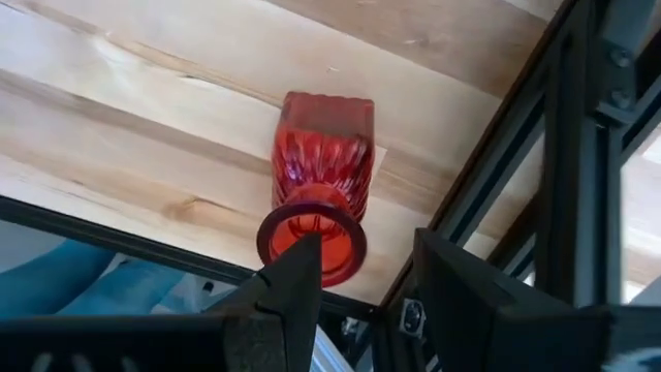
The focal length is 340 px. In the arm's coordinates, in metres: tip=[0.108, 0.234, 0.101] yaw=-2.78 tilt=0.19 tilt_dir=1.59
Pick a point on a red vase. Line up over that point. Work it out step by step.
Red vase: at (322, 160)
Spot straight below the gripper: (368, 185)
Gap right in the image ≈ -0.020 m
Gap up in the image ≈ 0.011 m
Image right, in the arm's axes = (cos(yaw), sin(yaw)) = (cos(-2.78), sin(-2.78)) = (-0.935, -0.354)
Image up, in the arm's axes = (-sin(yaw), cos(yaw)) = (0.354, -0.935)
Move = gap right × image right + gap up × image up = -0.020 × (-0.935, -0.354) + 0.011 × (0.354, -0.935) = (0.023, -0.003) m
Goal = tip + move = (0.108, 0.234) + (0.023, -0.003) = (0.131, 0.231) m
Length of the move = √(0.023² + (-0.003)²) = 0.023 m
Lined up to begin with (within 0.02 m)? 0.023 ≥ 0.02, so no
